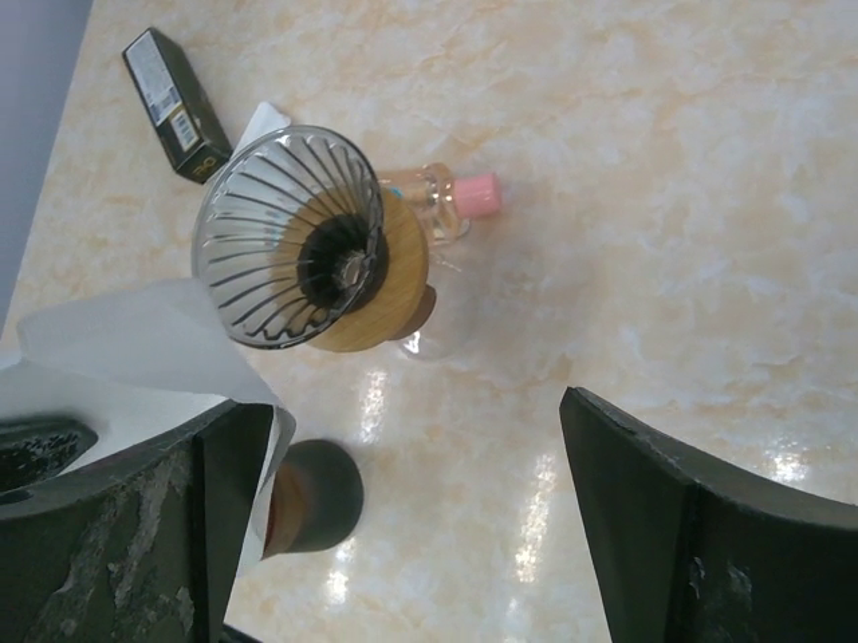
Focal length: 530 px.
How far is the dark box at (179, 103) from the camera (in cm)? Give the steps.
Actual span ≈ 6.3 cm
Endpoints: (150, 118), (204, 91)
Span in pixels = sqrt((204 - 150)^2 + (118 - 91)^2) = 60 px
Distance = focal length * actual span / span in pixels = 530 * 6.3 / 60 = 55.6 cm
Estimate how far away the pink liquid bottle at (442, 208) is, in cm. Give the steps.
Actual span ≈ 5.9 cm
Endpoints: (436, 164), (448, 241)
Span in pixels = sqrt((448 - 436)^2 + (241 - 164)^2) = 78 px
Distance = focal length * actual span / span in pixels = 530 * 5.9 / 78 = 40.1 cm
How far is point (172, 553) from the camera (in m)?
0.090
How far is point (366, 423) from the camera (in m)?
0.441
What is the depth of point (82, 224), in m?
0.620
